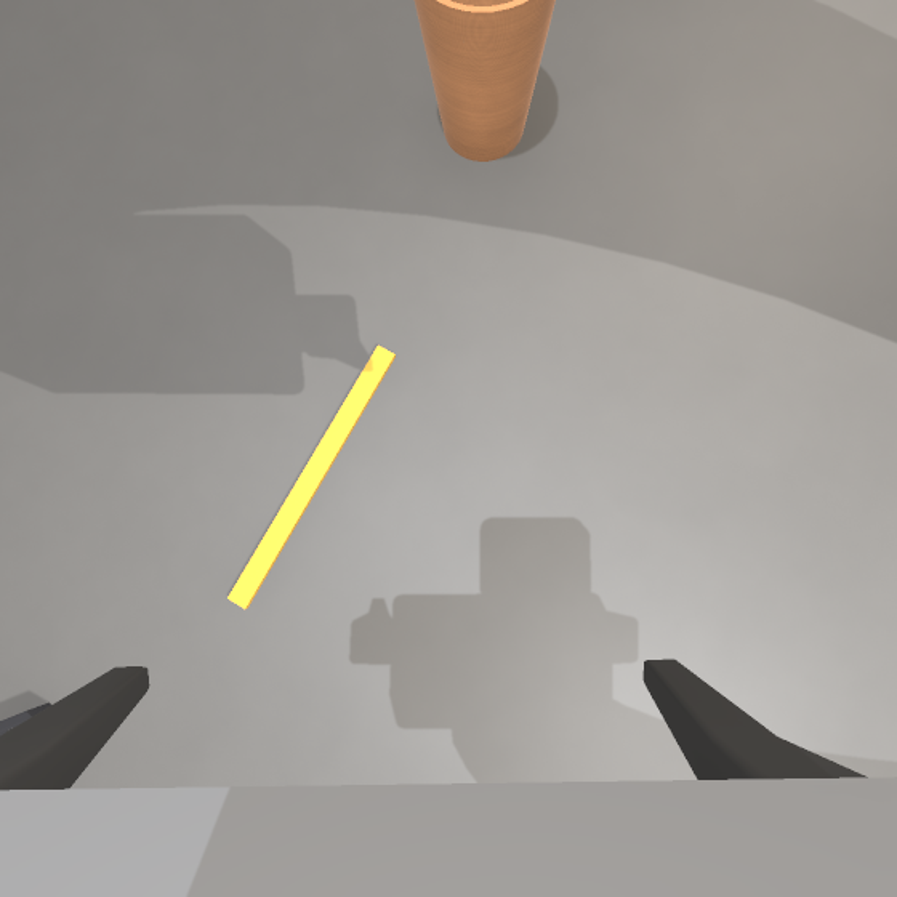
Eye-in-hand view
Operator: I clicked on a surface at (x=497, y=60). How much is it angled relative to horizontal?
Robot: 84 degrees
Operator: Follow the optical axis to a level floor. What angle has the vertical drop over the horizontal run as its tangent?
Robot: 80 degrees
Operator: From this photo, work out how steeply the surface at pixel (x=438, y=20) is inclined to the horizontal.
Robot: 84 degrees
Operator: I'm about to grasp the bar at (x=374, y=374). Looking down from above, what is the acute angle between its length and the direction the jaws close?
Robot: 60 degrees
